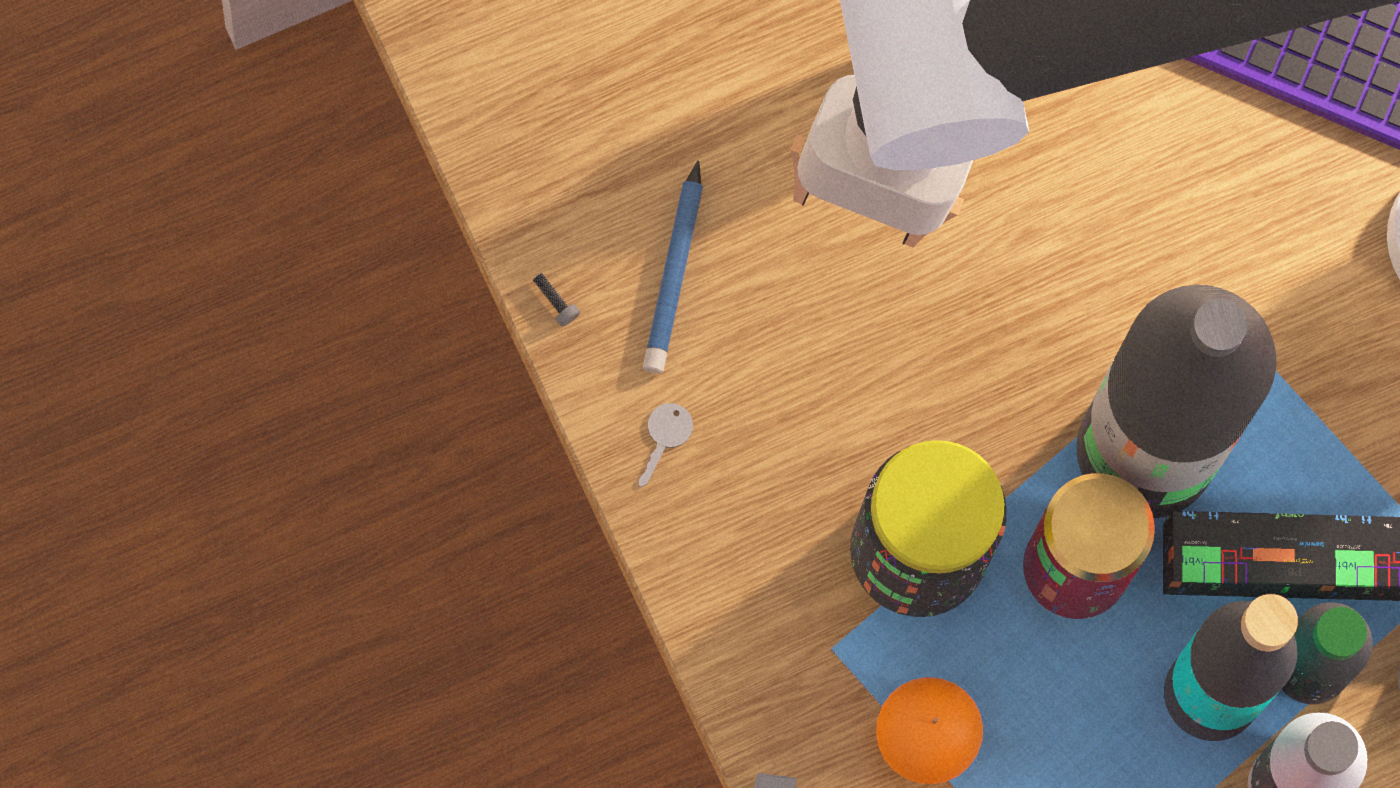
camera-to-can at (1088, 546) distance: 3.02 m.
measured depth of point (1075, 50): 2.57 m.
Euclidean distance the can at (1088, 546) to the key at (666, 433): 0.29 m.
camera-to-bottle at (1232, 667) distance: 2.97 m.
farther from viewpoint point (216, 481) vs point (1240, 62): Point (216, 481).
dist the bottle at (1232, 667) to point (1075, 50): 0.53 m.
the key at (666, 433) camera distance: 3.15 m.
